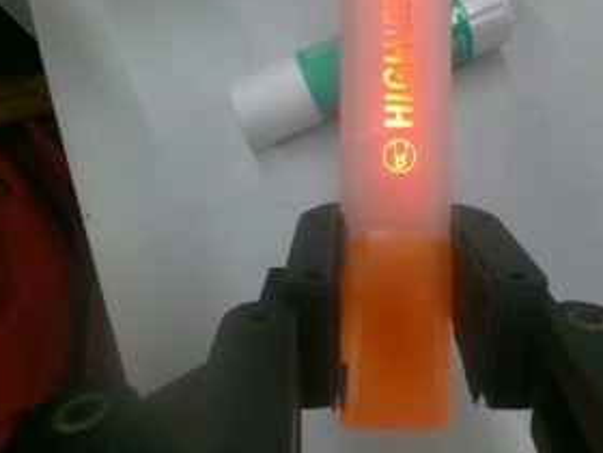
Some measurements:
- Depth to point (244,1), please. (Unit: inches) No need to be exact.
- About 8 inches.
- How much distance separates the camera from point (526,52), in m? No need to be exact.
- About 0.16 metres.
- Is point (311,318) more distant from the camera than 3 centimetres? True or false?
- True.
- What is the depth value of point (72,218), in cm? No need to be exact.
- About 28 centimetres.
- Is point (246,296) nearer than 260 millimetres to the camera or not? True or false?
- True.
